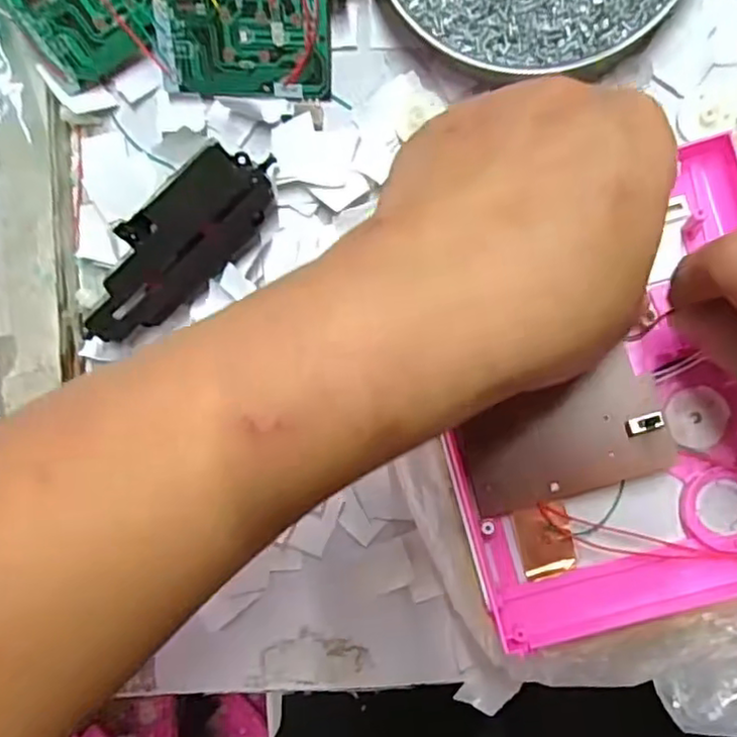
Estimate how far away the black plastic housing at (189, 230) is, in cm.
27.9
